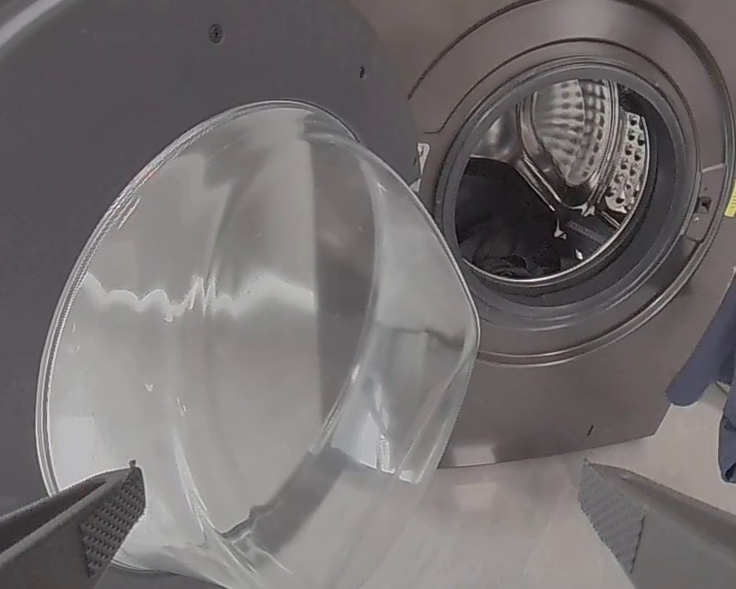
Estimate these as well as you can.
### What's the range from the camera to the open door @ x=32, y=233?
around 0.129 m

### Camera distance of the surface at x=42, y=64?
around 0.112 m

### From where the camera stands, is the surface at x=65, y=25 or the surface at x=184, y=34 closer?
the surface at x=65, y=25

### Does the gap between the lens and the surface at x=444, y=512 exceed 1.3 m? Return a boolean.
false

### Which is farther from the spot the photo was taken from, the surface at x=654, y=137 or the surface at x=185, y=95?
the surface at x=654, y=137

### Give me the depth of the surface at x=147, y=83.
around 0.149 m

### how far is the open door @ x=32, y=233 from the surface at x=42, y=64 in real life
around 0.054 m

